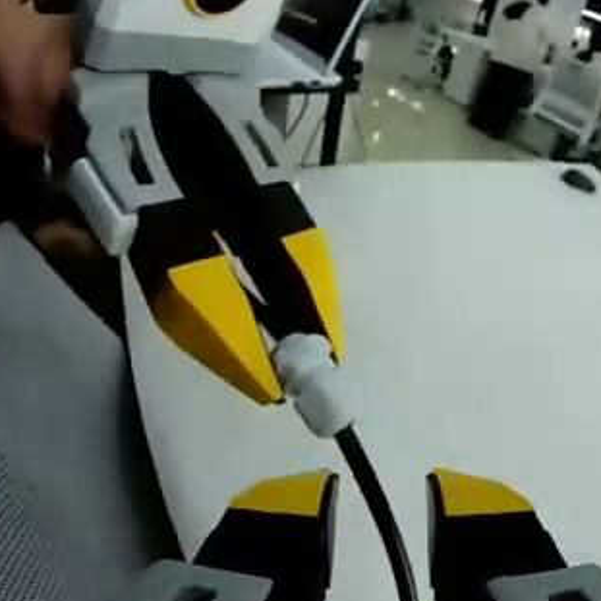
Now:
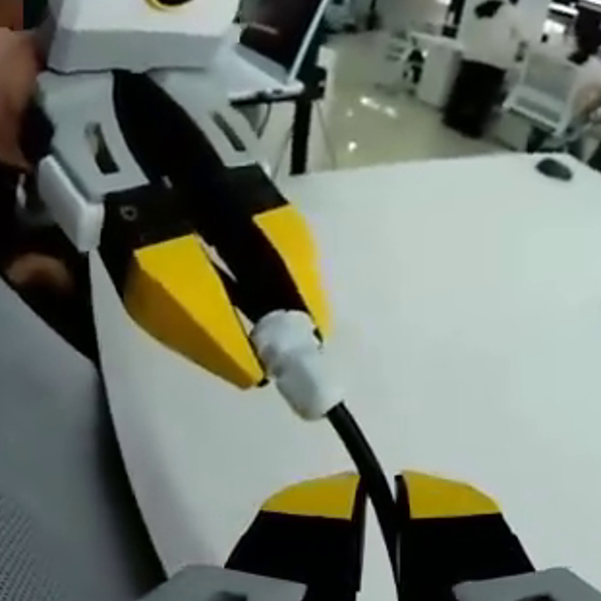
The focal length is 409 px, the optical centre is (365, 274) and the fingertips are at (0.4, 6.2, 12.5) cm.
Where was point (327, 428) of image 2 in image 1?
[334, 446]
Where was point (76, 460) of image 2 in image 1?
[97, 435]
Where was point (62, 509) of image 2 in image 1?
[84, 482]
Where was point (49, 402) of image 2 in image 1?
[72, 372]
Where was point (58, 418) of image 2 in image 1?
[81, 390]
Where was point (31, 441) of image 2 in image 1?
[57, 414]
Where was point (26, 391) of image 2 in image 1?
[54, 363]
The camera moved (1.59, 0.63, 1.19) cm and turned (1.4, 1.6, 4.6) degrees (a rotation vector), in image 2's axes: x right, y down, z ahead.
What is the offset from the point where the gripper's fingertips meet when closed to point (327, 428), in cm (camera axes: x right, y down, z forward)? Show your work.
Same point in image 1: (334, 446)
Lens distortion: too large to triangulate
Estimated depth: about 31.3 cm
Right of the camera: about -3.1 cm
Down from the camera: about 12.4 cm
Offset = (right, down, depth) - fingertips = (-3.1, 12.4, 31.3) - (0.4, 6.2, 12.5) = (-3.5, 6.2, 18.8) cm
Is that point where the fingertips would close? no
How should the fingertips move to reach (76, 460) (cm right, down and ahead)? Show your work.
Same point in image 1: (97, 435)
Lens distortion: too large to triangulate
Estimated depth: about 22.3 cm
Right of the camera: about -21.4 cm
Down from the camera: about 13.8 cm
Offset = (right, down, depth) - fingertips = (-21.4, 13.8, 22.3) - (0.4, 6.2, 12.5) = (-21.8, 7.6, 9.8) cm
Is that point where the fingertips would close? no
